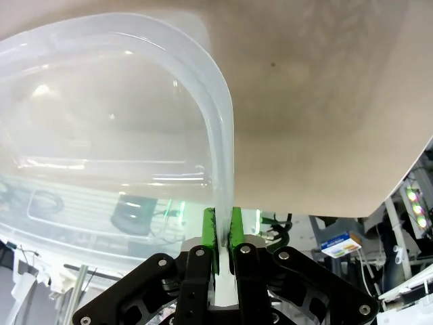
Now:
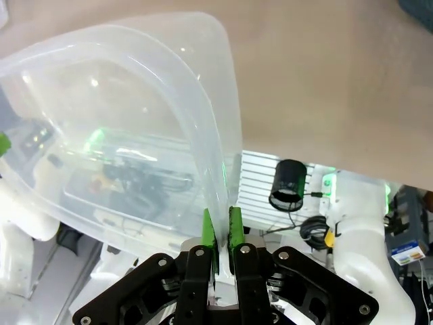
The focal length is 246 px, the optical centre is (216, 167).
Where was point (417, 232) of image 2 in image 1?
[349, 223]
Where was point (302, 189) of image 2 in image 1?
[148, 210]
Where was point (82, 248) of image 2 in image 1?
hidden
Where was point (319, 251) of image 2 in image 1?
hidden
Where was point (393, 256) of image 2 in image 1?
[323, 251]
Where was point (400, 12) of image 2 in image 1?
out of view
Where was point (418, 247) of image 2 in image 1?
[350, 239]
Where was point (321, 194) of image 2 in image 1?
[175, 213]
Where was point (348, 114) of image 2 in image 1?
[105, 130]
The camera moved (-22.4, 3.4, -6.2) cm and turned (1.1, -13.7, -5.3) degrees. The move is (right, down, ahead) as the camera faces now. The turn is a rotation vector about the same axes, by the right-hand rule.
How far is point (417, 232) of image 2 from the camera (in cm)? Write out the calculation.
In image 1: (349, 223)
Lens distortion: too large to triangulate
Depth ≈ 110.2 cm
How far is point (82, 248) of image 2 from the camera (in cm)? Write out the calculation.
In image 1: hidden, so can't triangulate
Depth ≈ 271.9 cm
